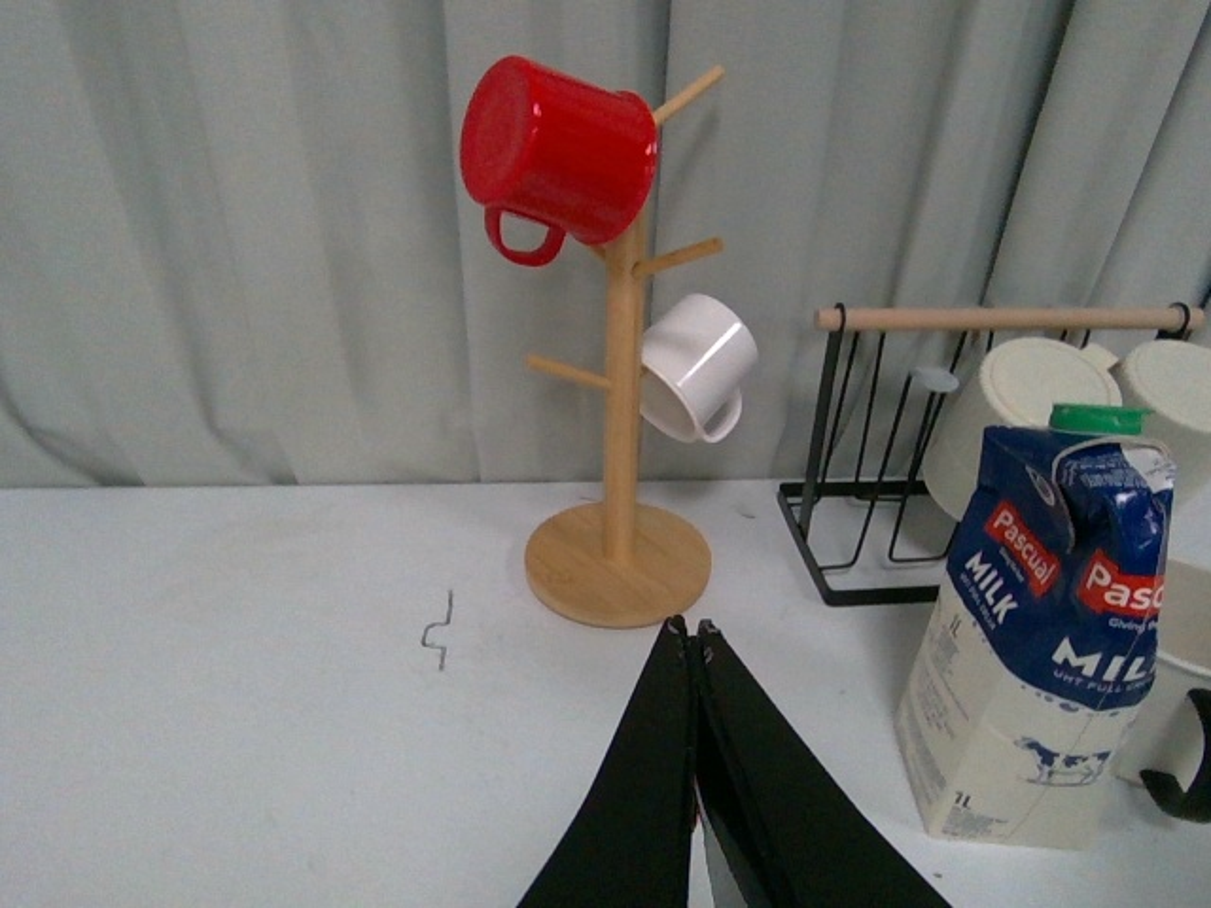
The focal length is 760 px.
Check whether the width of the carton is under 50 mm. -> no
